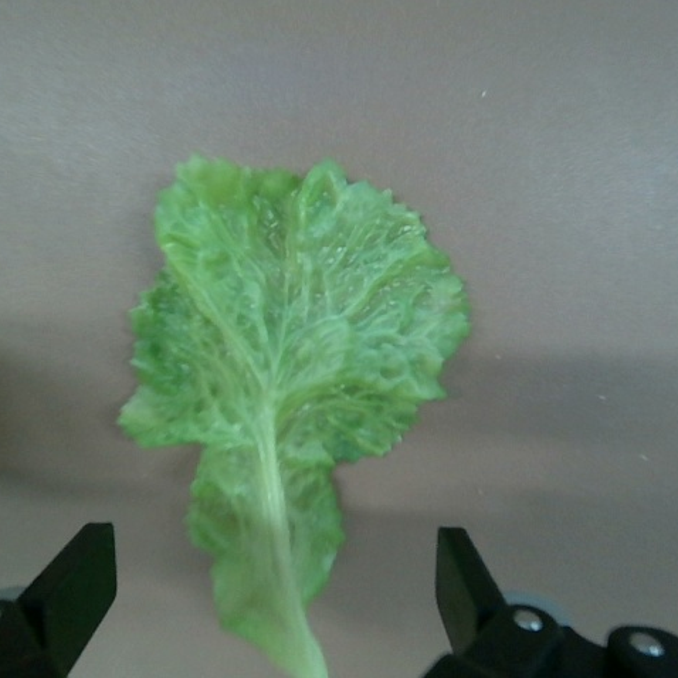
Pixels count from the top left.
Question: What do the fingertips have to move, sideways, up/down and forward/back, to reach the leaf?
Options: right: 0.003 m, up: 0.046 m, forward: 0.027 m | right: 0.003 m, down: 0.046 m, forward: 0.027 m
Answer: right: 0.003 m, up: 0.046 m, forward: 0.027 m

